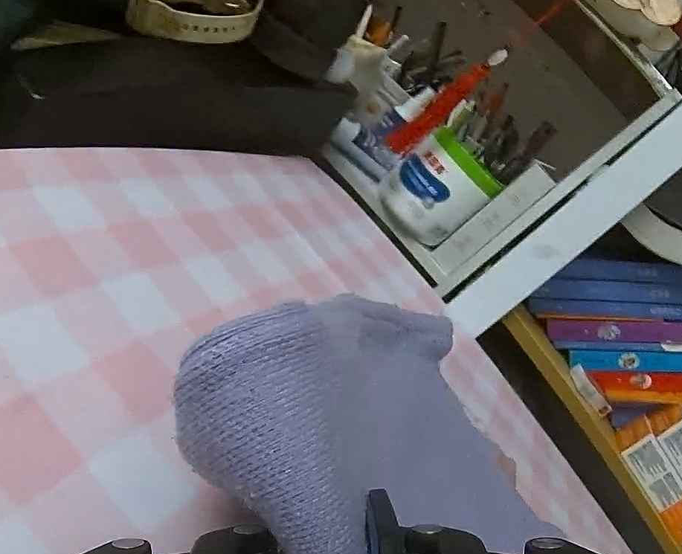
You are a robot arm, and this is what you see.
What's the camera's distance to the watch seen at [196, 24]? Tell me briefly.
32.5 cm or so.
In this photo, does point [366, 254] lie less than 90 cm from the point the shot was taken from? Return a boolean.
True
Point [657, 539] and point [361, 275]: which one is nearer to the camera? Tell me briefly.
Point [361, 275] is closer.
